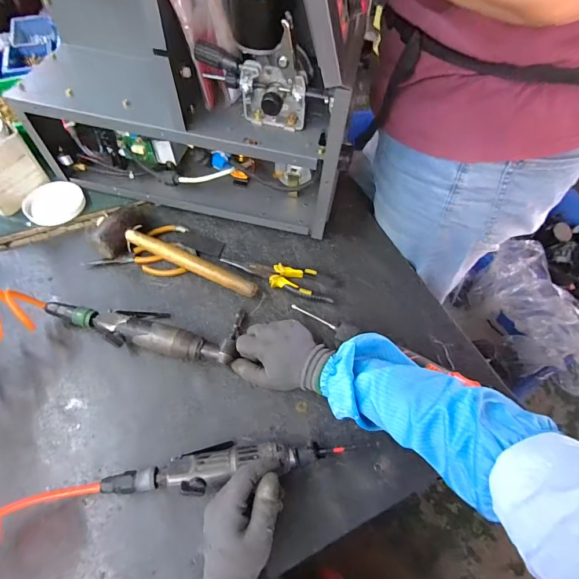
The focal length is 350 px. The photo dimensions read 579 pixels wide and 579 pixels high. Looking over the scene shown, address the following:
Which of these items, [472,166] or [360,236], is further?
[360,236]

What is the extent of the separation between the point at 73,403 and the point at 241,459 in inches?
10.01

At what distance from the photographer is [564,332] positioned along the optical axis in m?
1.020

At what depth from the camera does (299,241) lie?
64.5 cm

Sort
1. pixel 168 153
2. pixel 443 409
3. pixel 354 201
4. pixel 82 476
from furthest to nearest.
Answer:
pixel 354 201, pixel 168 153, pixel 82 476, pixel 443 409

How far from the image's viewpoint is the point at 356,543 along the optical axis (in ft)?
3.086

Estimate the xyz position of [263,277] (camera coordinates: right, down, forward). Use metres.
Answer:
(-0.044, -0.020, 0.592)

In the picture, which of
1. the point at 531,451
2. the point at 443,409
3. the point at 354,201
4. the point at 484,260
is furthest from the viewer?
the point at 484,260

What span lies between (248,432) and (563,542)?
0.350 m

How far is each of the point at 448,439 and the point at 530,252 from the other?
1.039 m

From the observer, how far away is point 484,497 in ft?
0.990

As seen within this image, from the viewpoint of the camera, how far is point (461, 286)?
4.017ft

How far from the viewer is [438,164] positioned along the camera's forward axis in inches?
18.56

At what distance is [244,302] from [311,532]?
327 millimetres

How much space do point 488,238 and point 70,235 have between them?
70.3 cm

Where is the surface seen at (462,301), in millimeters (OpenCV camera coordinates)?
(622, 45, 1247)

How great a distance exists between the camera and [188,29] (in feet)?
1.440

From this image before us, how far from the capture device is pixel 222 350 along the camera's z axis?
0.501 m

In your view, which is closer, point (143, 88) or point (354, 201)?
point (143, 88)

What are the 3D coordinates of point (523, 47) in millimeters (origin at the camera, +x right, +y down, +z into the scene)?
(237, -246, 352)

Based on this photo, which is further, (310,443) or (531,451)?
(310,443)

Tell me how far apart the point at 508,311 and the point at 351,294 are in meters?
0.777

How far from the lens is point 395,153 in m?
0.526
